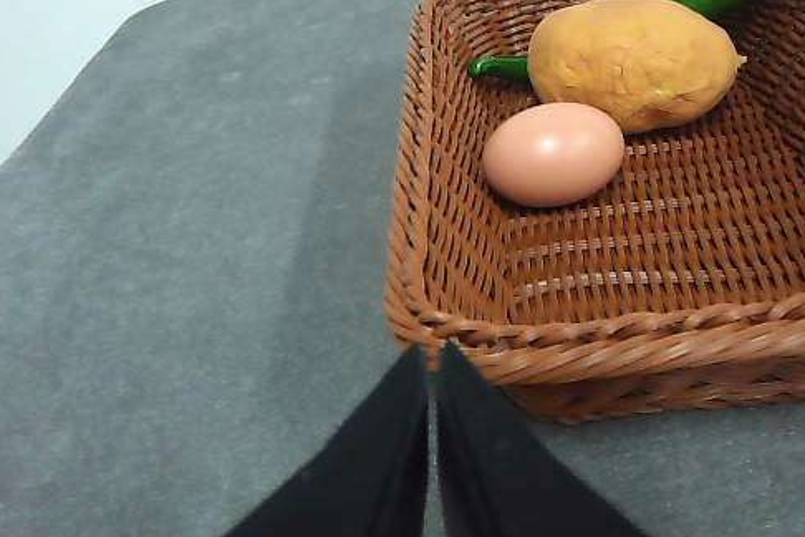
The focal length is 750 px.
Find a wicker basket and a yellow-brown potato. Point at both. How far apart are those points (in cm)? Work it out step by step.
Wicker basket: pixel (761, 259), depth ~ 27.8 cm
Yellow-brown potato: pixel (640, 58), depth ~ 32.1 cm
Offset in the image plane ~ 8.7 cm
Depth offset = 32.1 - 27.8 = 4.3 cm
Total distance = sqrt(offset in the image plane**2 + depth offset**2) = sqrt(8.7**2 + 4.3**2) = 9.7 cm
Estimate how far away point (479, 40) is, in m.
0.429
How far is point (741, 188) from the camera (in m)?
0.313
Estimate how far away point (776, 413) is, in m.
0.235
